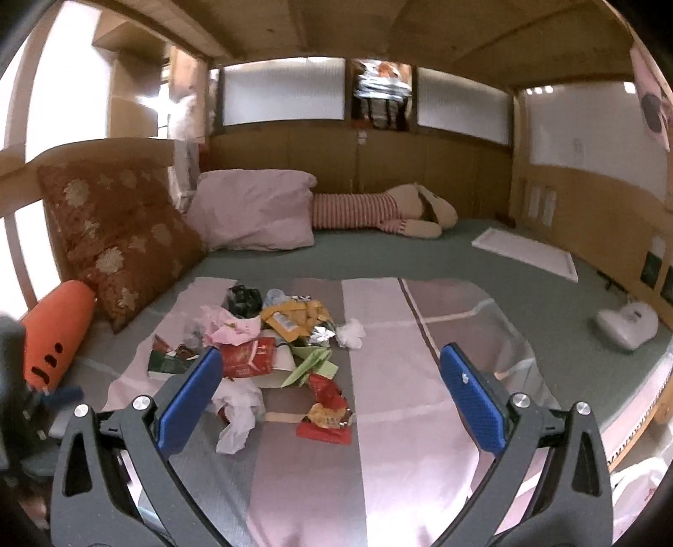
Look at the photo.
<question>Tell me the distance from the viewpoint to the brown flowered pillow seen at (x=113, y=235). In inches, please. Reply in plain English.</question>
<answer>The brown flowered pillow seen at (x=113, y=235) lies at roughly 17.6 in from the camera.</answer>
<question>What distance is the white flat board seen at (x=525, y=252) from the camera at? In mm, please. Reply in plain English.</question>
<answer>The range from the camera to the white flat board seen at (x=525, y=252) is 891 mm.</answer>
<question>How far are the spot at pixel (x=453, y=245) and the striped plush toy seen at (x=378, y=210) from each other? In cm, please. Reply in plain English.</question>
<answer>distance from the spot at pixel (x=453, y=245) to the striped plush toy seen at (x=378, y=210) is roughly 34.5 cm</answer>
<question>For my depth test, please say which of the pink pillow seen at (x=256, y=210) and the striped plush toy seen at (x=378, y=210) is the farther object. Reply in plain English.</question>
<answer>Measured from the camera, the farther of the pink pillow seen at (x=256, y=210) and the striped plush toy seen at (x=378, y=210) is the striped plush toy.</answer>
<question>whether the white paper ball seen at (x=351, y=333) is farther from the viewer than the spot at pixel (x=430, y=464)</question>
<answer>yes</answer>
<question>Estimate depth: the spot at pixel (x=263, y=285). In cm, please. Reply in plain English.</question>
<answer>Looking through the camera, the spot at pixel (x=263, y=285) is about 63.0 cm away.</answer>
